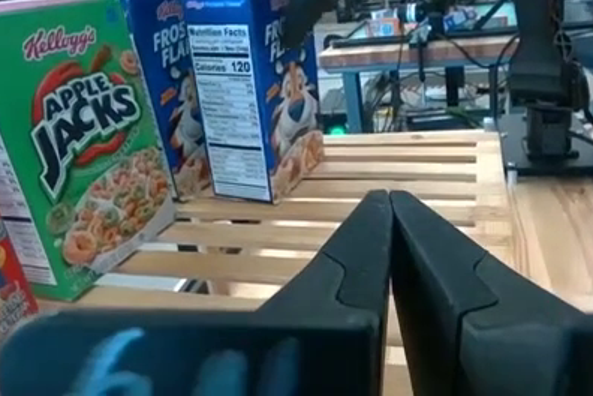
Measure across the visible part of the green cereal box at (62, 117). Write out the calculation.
Real size ≈ 12.0 cm
Edges: (15, 0), (120, 260)
Size in the image = √((120 − 15)² + (260 − 0)²) = 280 px
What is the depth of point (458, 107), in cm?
281.7
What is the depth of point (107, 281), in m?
0.215
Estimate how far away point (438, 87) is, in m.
3.056
